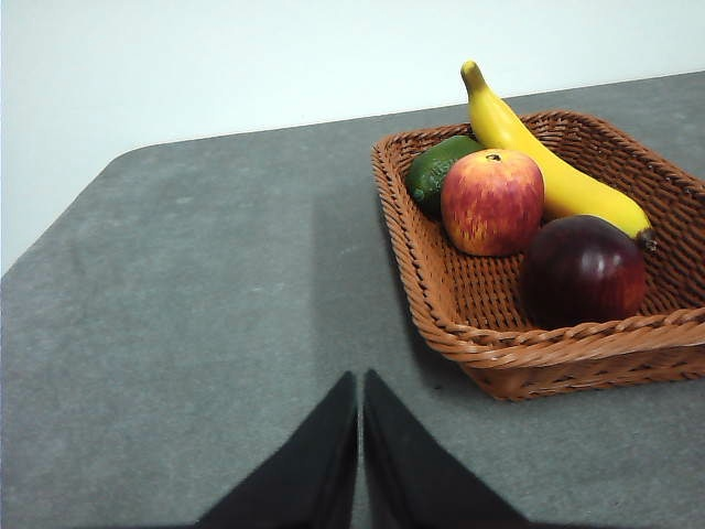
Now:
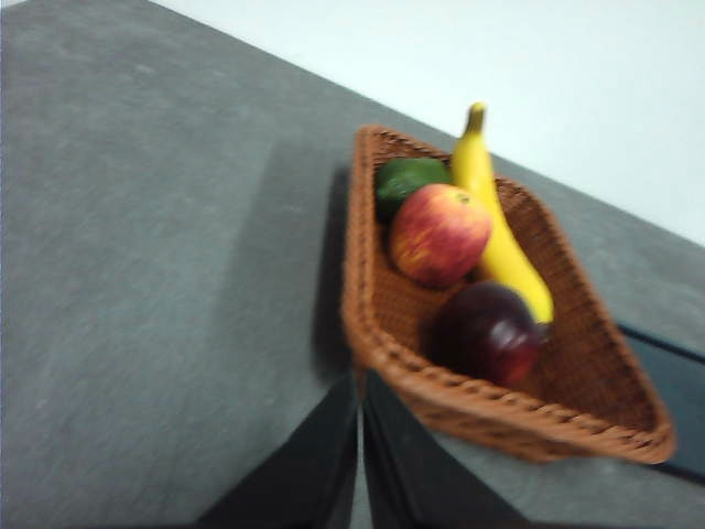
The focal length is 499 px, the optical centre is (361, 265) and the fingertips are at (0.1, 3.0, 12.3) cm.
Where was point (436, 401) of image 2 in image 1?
[554, 363]
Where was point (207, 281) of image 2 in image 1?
[299, 350]
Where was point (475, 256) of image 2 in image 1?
[536, 203]
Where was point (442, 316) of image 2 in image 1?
[524, 278]
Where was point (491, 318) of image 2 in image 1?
[571, 256]
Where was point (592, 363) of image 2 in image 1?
out of view
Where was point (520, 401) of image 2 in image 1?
[637, 325]
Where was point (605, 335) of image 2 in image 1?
out of view
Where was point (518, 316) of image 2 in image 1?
[600, 241]
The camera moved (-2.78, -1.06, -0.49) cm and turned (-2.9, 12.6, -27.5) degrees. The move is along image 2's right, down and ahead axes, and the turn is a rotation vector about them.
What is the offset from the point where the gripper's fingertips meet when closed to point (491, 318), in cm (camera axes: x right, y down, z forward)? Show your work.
In image 1: (571, 256)
Lens distortion: small
With the camera's turn undone = (571, 256) rotated by (2.9, -12.6, 27.5) degrees = (442, 300)
Disparity in x = 442 - 491 = -49 px
Pixels from centre = 442 - 361 = 81 px
Depth = (focal length * move right - pixels from centre * move ahead) / disparity = (499 * (-2.78) - 81 * (-0.49)) / (-49) = (-1387.22 - (-39.69)) / (-49) = -1347.53 / (-49) = 27.5 cm
Right of the camera = (x - centre x) * depth / focal length = (491 - 361) * 27.5 / 499 = 7.2 cm
Down from the camera = (y - centre y) * depth / focal length = (318 - 265) * 27.5 / 499 = 2.9 cm
From the fingertips = (right, down, depth) - fingertips = (7.2, 2.9, 27.5) - (0.1, 3.0, 12.3) = (7.1, -0.1, 15.2) cm
Would the fingertips close on that exact spot? no
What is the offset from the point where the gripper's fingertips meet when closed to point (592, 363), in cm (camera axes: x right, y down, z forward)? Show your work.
In image 1: out of view, so can't triangulate
Depth ~ 32.5 cm
Right of the camera ~ 14.9 cm
Down from the camera ~ 6.3 cm
From the fingertips = (right, down, depth) - fingertips = (14.9, 6.3, 32.5) - (0.1, 3.0, 12.3) = (14.8, 3.3, 20.2) cm
Would the fingertips close on that exact spot? no
